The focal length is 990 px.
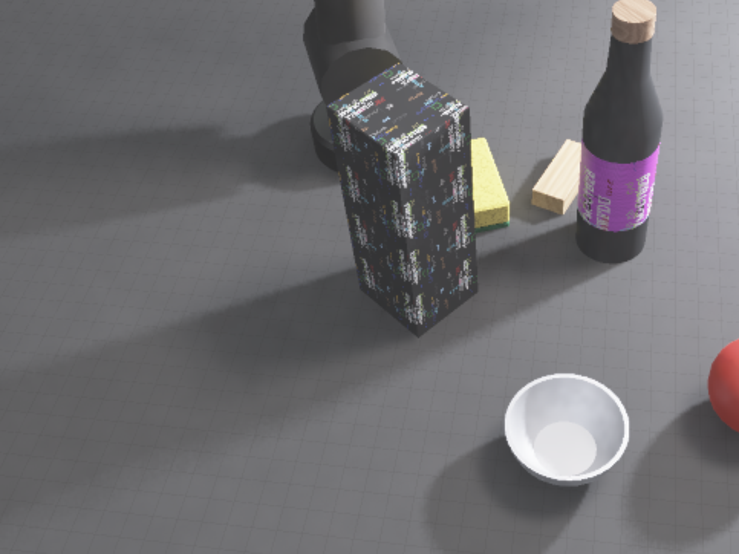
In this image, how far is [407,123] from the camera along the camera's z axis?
0.67 m

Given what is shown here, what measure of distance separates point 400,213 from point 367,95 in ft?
0.28

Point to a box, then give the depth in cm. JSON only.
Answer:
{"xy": [407, 195], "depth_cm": 67.9}

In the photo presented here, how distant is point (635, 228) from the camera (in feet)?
2.61

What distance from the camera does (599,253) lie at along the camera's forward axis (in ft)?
2.69

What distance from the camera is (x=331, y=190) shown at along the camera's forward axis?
918 mm

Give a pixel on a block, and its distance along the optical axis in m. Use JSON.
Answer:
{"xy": [559, 179], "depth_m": 0.868}

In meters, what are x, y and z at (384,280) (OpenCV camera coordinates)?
(0.012, 0.003, 0.782)

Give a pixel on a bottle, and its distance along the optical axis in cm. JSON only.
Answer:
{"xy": [620, 141], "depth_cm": 72.1}

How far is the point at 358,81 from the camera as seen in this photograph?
84.9cm

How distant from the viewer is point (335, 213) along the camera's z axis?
898 mm

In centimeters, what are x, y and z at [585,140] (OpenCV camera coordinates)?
(16.5, -10.5, 75.0)

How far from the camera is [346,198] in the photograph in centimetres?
74.9

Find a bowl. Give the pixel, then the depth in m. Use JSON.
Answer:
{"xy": [566, 429], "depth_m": 0.721}

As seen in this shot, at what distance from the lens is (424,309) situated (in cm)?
77.8
